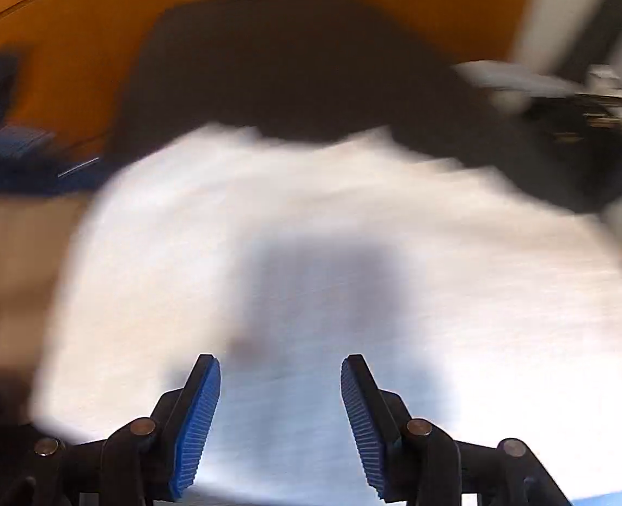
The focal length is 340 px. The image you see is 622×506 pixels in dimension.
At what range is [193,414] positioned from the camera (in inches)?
3.22

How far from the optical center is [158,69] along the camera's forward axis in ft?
1.408

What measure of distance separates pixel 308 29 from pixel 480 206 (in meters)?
0.476

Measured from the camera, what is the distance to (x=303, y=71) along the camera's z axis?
0.425 m

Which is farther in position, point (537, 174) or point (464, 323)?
point (537, 174)

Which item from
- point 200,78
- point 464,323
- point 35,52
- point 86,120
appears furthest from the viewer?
point 86,120

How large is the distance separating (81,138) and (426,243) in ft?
3.451

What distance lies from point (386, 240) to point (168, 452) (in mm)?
227

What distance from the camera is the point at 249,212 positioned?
27.2 cm

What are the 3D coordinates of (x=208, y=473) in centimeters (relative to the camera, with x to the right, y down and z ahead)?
(-5.9, 13.1, 16.3)

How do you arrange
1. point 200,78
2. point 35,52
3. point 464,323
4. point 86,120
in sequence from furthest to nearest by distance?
point 86,120 → point 35,52 → point 200,78 → point 464,323

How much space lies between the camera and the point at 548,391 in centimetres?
19.5

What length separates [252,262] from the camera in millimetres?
246

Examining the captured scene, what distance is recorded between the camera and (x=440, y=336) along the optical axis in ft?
0.716

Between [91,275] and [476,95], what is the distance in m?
0.563

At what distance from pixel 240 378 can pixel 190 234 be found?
0.401 ft

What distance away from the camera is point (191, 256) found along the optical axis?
24.5 centimetres

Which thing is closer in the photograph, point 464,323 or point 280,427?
point 280,427

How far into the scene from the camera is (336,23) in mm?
578

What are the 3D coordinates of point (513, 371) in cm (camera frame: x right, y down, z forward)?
(15.0, 8.2, 20.2)

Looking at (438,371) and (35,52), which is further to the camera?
(35,52)

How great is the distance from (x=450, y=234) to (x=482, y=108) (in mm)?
287

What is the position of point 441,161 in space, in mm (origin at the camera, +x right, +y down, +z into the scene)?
(141, -98, 332)
